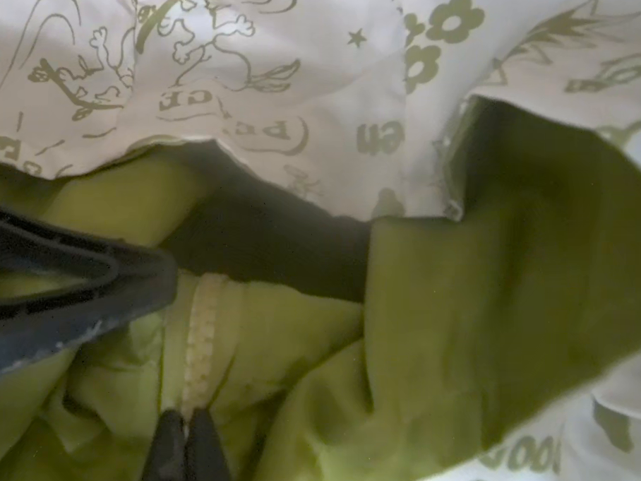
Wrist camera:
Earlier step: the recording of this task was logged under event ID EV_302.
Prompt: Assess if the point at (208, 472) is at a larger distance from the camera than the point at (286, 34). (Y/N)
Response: N

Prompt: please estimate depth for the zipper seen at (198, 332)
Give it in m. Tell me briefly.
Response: 0.11m from the camera.

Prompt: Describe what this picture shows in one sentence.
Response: A close-up of green fabric with a pale zipper strip, partly covered by white fabric with green printed drawings, with dark gripper parts at the left and bottom edges.

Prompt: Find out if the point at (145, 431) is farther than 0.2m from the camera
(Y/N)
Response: N

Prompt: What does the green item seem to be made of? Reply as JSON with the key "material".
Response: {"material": "fabric"}

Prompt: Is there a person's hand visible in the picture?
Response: No, there isn't.

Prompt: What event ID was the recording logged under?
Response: EV_302

